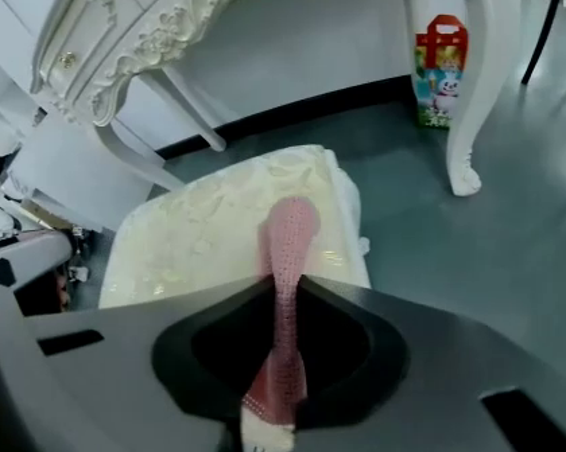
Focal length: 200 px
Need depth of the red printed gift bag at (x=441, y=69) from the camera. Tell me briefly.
The camera is separated from the red printed gift bag at (x=441, y=69) by 12.9 in.

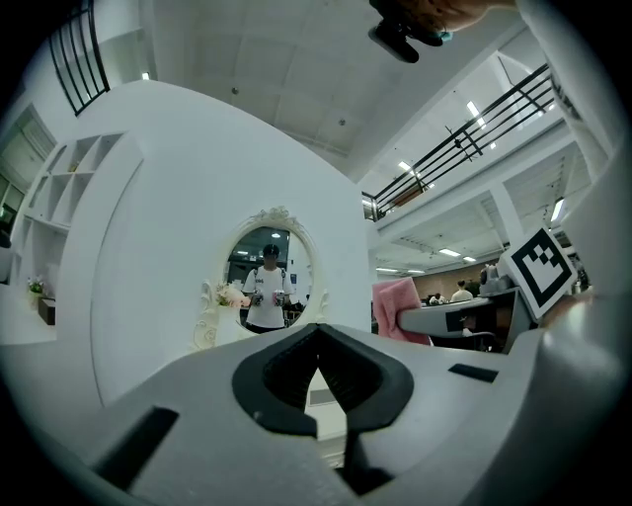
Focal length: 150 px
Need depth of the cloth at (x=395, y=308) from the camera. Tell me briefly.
The camera is separated from the cloth at (x=395, y=308) by 6.5 in.

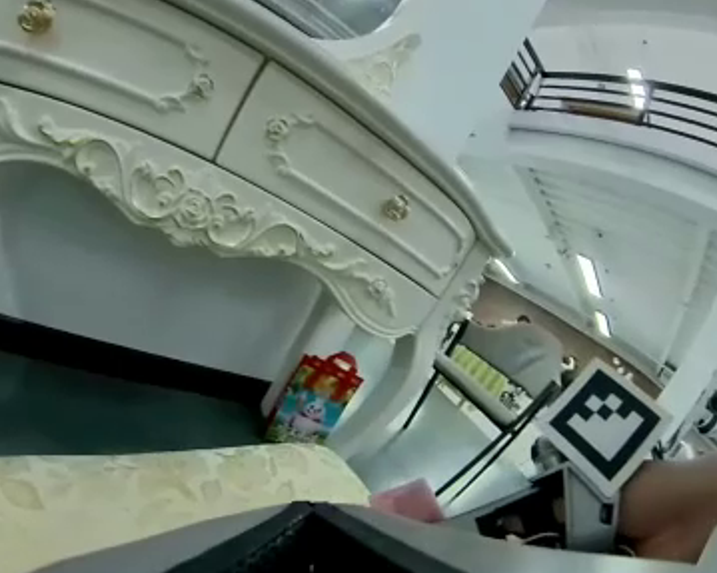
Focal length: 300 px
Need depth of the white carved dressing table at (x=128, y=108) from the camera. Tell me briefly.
The camera is separated from the white carved dressing table at (x=128, y=108) by 8.5 in.

